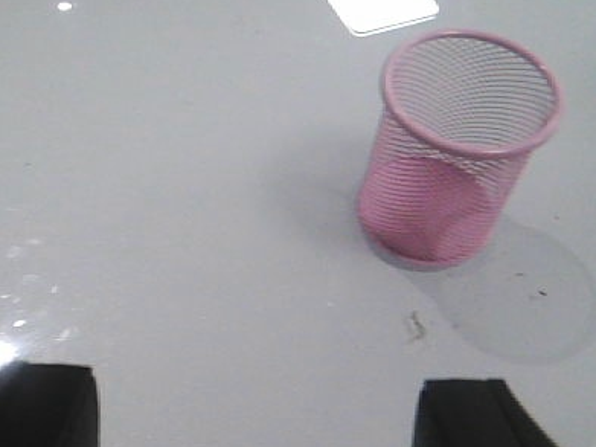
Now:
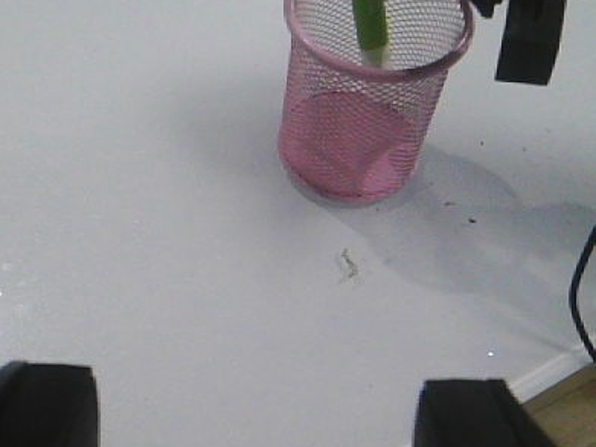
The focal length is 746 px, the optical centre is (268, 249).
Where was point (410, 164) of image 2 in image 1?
[485, 233]
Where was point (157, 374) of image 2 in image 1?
[228, 417]
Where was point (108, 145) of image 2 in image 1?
[195, 193]
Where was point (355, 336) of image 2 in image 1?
hidden
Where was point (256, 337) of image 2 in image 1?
[324, 390]
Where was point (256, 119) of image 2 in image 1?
[335, 177]
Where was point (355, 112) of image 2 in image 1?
[437, 182]
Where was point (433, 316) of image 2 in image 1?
hidden
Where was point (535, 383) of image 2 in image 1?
out of view
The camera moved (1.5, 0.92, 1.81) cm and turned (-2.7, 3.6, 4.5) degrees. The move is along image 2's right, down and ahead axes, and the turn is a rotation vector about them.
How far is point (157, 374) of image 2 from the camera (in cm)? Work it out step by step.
Same point in image 1: (228, 417)
Lens distortion: small
Corrected for the turn = (228, 417) rotated by (2.7, -3.6, -4.5) degrees = (193, 386)
Shift in x = 193 - 157 = 36 px
Pixels from centre = 193 - 268 = -75 px
Depth = (focal length * move right - pixels from centre * move ahead) / shift = (746 * 1.5 - (-75) * 1.81) / 36 = (1119 - (-135.75)) / 36 = 1254.75 / 36 = 34.9 cm
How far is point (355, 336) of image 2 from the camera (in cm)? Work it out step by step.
Same point in image 1: hidden, so can't triangulate
Depth by eye: about 36.5 cm
